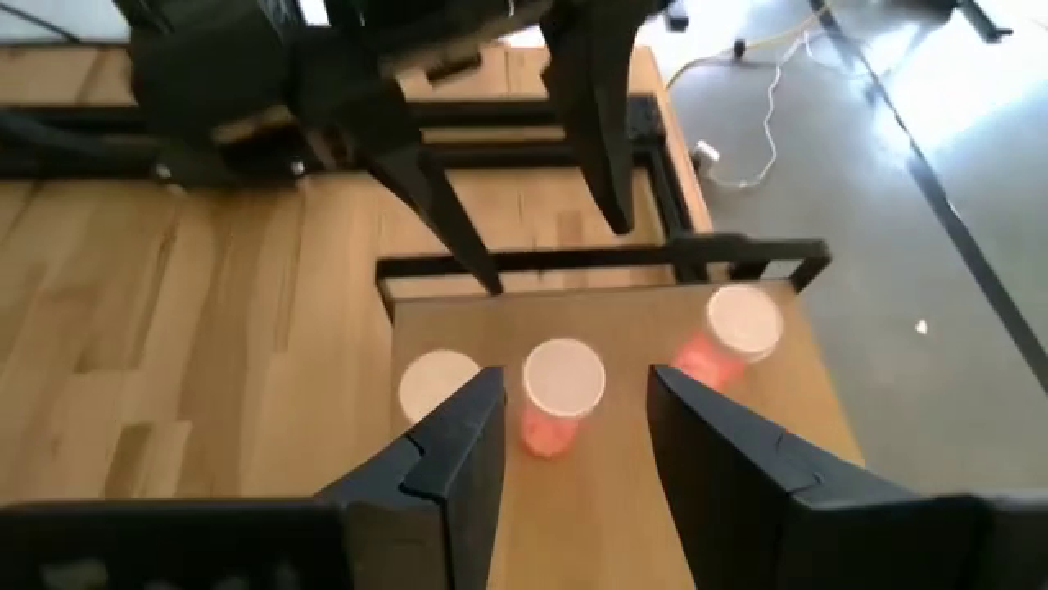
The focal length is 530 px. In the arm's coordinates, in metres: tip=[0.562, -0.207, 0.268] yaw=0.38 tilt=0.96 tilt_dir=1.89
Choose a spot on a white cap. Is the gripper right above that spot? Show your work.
White cap: at (744, 318)
Spot straight below the gripper: (539, 506)
Gap right in the image ≈ 0.067 m
Gap up in the image ≈ 0.051 m
Image right, in the arm's axes = (cos(yaw), sin(yaw)) = (cos(0.38), sin(0.38)) = (0.929, 0.371)
Image up, in the arm's axes = (-sin(yaw), cos(yaw)) = (-0.371, 0.929)
Move = gap right × image right + gap up × image up = 0.067 × (0.929, 0.371) + 0.051 × (-0.371, 0.929) = (0.043, 0.072) m
Goal = tip + move = (0.562, -0.207) + (0.043, 0.072) = (0.605, -0.135) m
Distance to move = √(0.043² + 0.072²) = 0.084 m
Lined up (within 0.02 m)? 0.084 ≥ 0.02, so no
